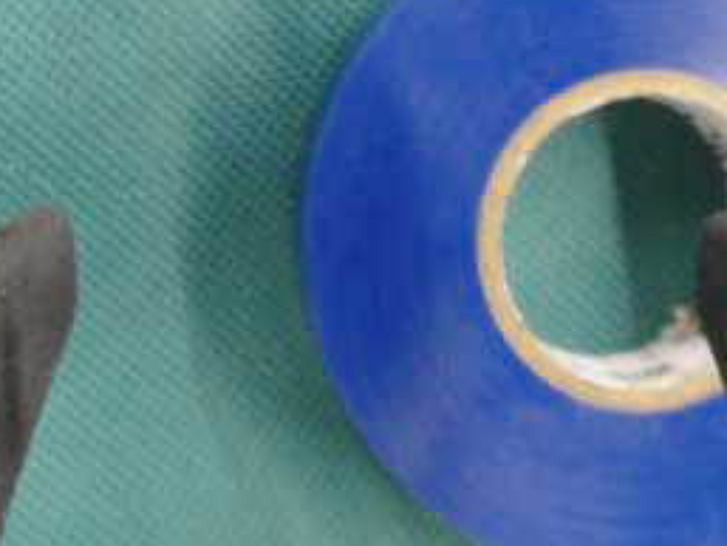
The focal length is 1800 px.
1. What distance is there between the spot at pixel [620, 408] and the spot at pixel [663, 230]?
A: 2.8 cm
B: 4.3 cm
A
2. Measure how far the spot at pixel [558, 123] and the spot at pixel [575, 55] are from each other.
0.7 cm
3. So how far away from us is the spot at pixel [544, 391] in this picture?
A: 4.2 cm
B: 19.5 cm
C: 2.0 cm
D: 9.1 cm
B
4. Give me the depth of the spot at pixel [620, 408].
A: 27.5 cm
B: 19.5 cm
B
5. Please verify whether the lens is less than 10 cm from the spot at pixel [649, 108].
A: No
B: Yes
A
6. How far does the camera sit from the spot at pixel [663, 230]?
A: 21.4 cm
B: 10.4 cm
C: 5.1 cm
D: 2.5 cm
A
